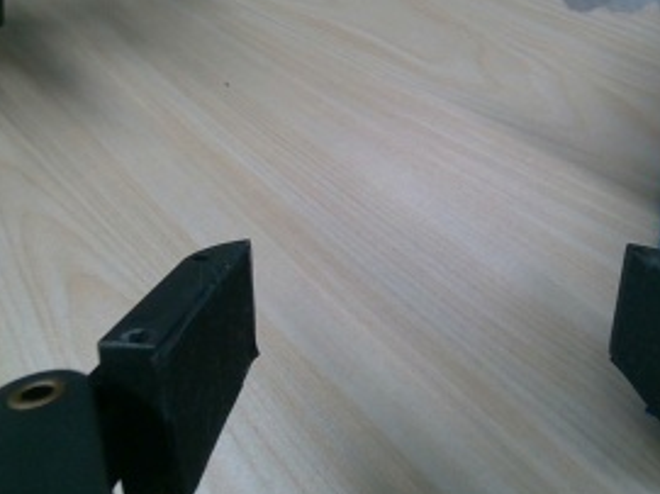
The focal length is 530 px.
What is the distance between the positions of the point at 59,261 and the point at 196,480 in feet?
0.454

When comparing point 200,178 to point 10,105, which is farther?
point 10,105

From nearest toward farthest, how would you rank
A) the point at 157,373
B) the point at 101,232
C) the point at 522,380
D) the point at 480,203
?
1. the point at 157,373
2. the point at 522,380
3. the point at 480,203
4. the point at 101,232

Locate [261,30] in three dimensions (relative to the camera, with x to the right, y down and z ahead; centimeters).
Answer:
(-3.3, -10.6, 26.0)

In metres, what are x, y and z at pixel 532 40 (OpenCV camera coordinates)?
(0.088, -0.090, 0.219)

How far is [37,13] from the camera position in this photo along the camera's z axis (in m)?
0.310

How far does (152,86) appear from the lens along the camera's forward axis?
24.7 cm

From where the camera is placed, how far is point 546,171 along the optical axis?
175 mm

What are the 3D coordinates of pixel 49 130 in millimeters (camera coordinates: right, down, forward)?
(-121, -51, 240)

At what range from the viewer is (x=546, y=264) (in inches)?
6.05

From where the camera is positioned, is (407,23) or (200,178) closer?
(200,178)

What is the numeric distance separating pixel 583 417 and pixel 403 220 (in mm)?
80

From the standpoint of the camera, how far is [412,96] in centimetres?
21.0

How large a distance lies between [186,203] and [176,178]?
0.014 meters

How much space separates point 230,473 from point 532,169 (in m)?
0.133

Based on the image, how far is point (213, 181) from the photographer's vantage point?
0.202 m

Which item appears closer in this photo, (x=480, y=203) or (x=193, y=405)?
(x=193, y=405)

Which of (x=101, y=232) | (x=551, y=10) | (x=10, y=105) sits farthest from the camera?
(x=10, y=105)

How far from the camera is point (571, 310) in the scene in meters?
0.143

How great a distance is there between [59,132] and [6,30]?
11.5 cm

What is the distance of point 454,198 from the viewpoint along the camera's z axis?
175 millimetres

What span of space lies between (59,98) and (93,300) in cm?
12.4

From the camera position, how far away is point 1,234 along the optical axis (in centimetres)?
20.5
